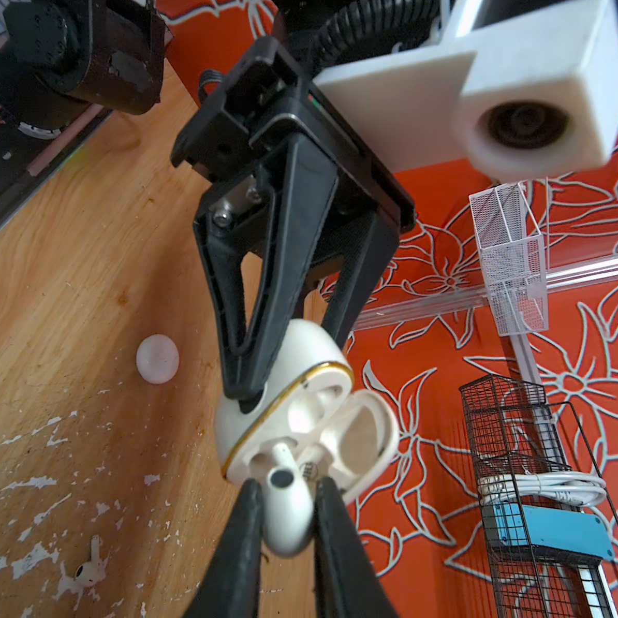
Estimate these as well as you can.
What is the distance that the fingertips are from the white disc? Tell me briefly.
308 millimetres away.
